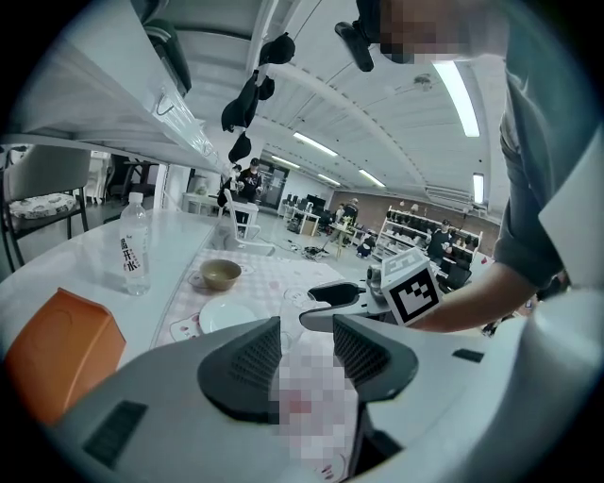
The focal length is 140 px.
Any idea how far pixel (x=309, y=167) is from pixel (x=342, y=183)? Use centimetres. No need to be exact. 137 centimeters.
Is pixel (x=302, y=230) nearer than 700 centimeters to the camera or not? (Y/N) Y.
How much distance separates the camera from pixel (x=342, y=183)? Use centimetres. No need to be exact. 505 centimeters.
Estimate the camera's range to pixel (x=344, y=188). Use centimetres. No need to be exact. 508 centimeters.
Depth comparison between pixel (x=294, y=155) and pixel (x=192, y=151): which is farther? Pixel (x=294, y=155).
Where along the depth axis is pixel (x=309, y=167), counting from the camera? Use centimetres. No need to be exact. 483 centimeters.
Find the distance between pixel (x=302, y=230) and pixel (x=192, y=151). Use centimetres. No need to be exact. 454 centimeters.
Does pixel (x=312, y=203) fall at a range of less than 300 centimeters from the camera? (Y/N) N.
